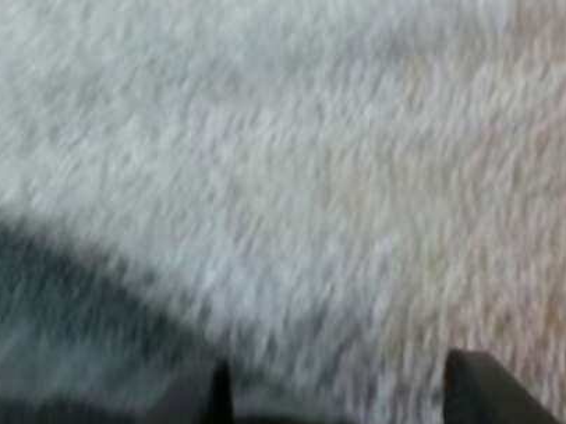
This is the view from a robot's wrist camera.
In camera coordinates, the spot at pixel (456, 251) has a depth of 14.6 centimeters.
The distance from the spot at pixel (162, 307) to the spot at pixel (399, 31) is 6.7 centimeters.
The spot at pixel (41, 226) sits 16.3 centimeters from the camera.
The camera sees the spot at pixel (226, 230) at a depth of 15.5 centimeters.
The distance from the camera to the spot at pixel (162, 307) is 15.4 centimeters.
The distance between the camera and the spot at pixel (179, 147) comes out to 16.1 centimeters.
